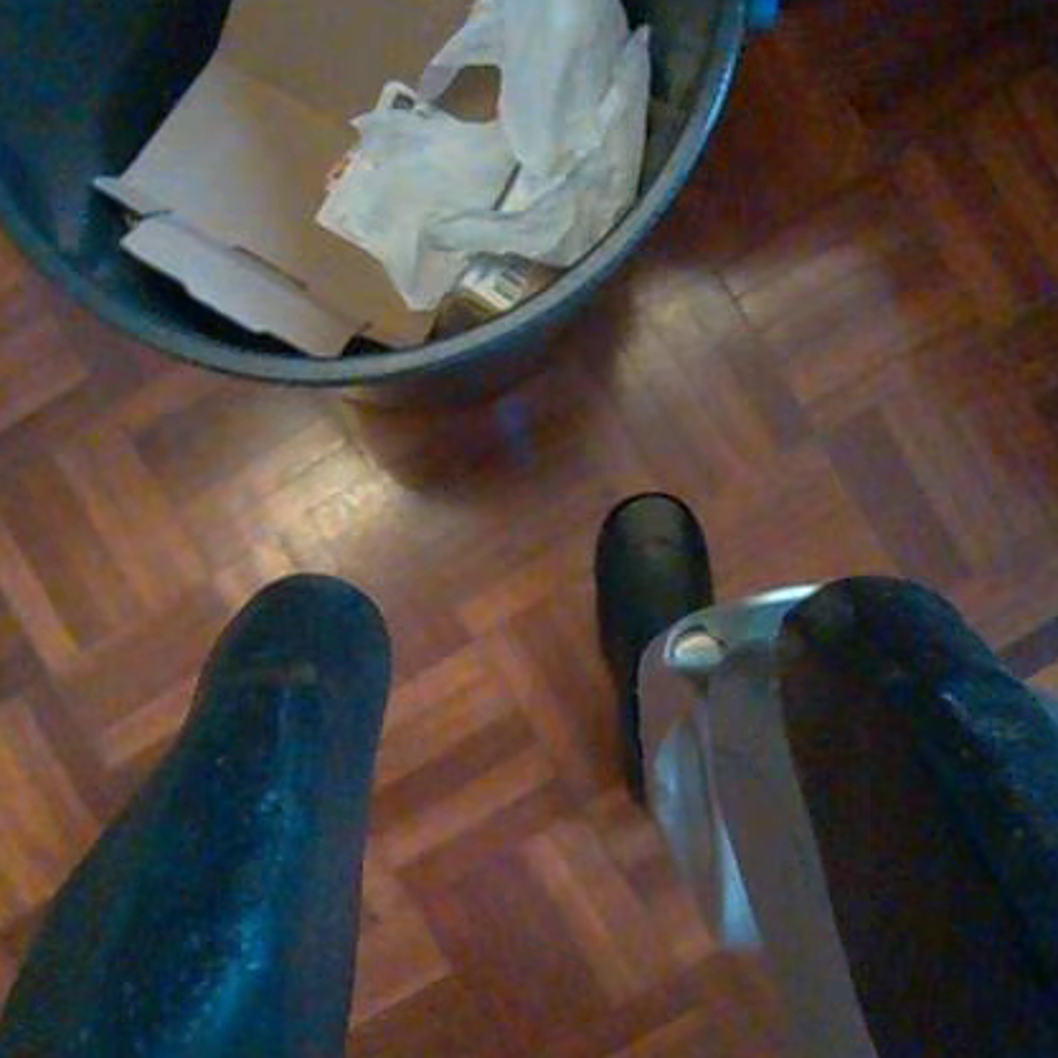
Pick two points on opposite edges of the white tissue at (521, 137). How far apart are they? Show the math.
True size: about 15.3 cm
Edge pixels: (387, 268), (629, 33)
Size in pixels = sqrt((629 - 387)^2 + (268 - 33)^2) = 337 px
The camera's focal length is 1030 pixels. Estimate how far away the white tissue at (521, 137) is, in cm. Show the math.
Distance = focal length * true size / size in pixels = 1030 * 15.3 / 337 = 46.8 cm
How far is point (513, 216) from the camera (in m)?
0.46
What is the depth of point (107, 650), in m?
0.65
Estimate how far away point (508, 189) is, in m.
0.48
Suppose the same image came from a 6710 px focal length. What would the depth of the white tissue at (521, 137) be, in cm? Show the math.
Distance = focal length * true size / size in pixels = 6710 * 15.3 / 337 = 304.6 cm
